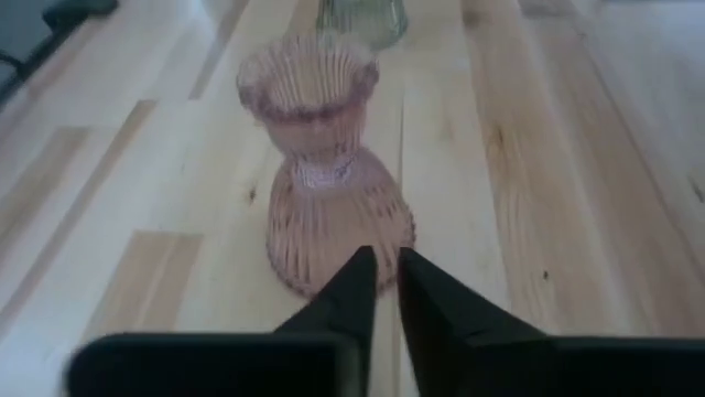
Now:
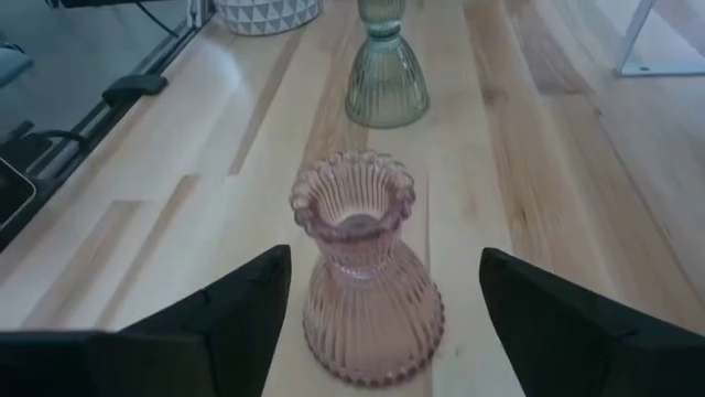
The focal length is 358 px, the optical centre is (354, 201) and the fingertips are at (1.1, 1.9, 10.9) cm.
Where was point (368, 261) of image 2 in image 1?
[328, 156]
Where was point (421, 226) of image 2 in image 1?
[395, 149]
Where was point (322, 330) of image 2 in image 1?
[285, 249]
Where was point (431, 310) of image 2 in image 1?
[402, 228]
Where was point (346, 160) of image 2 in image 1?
[303, 40]
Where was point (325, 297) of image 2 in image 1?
[286, 216]
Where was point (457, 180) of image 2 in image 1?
[434, 104]
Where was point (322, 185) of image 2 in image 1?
[275, 68]
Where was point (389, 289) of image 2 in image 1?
[355, 199]
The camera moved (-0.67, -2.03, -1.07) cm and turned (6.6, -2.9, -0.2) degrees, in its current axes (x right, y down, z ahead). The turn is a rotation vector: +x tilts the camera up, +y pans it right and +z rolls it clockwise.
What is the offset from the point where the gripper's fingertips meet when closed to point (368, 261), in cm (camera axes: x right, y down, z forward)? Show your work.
Match in image 1: (328, 156)
Lens distortion: small
With the camera's turn undone = (328, 156) rotated by (-6.6, 2.9, 0.2) degrees = (346, 197)
Shift in y = 197 - 261 = -64 px
Pixels from centre = 197 - 201 = -4 px
Depth = (focal length * move down - pixels from centre * move ahead) / shift = (358 * (-2.03) - (-4) * (-1.07)) / (-64) = (-726.74 - 4.28) / (-64) = -731.02 / (-64) = 11.4 cm
Right of the camera = (x - centre x) * depth / focal length = (368 - 354) * 11.4 / 358 = 0.4 cm
Down from the camera = (y - centre y) * depth / focal length = (261 - 201) * 11.4 / 358 = 1.9 cm
From the fingertips = (right, down, depth) - fingertips = (0.4, 1.9, 11.4) - (1.1, 1.9, 10.9) = (-0.7, 0.0, 0.5) cm
Is that point where the fingertips would close? yes
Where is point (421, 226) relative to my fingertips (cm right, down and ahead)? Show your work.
Match in image 1: (395, 149)
Lens distortion: small
With the camera's turn undone = (395, 149) rotated by (-6.6, 2.9, 0.2) degrees = (413, 191)
Shift in y = 191 - 226 = -35 px
Pixels from centre = 191 - 201 = -10 px
Depth = (focal length * move down - pixels from centre * move ahead) / shift = (358 * (-2.03) - (-10) * (-1.07)) / (-35) = (-726.74 - 10.7) / (-35) = -737.44 / (-35) = 21.1 cm
Right of the camera = (x - centre x) * depth / focal length = (421 - 354) * 21.1 / 358 = 3.9 cm
Down from the camera = (y - centre y) * depth / focal length = (226 - 201) * 21.1 / 358 = 1.5 cm
From the fingertips = (right, down, depth) - fingertips = (3.9, 1.5, 21.1) - (1.1, 1.9, 10.9) = (2.8, -0.4, 10.2) cm
Is that point where the fingertips would close? no
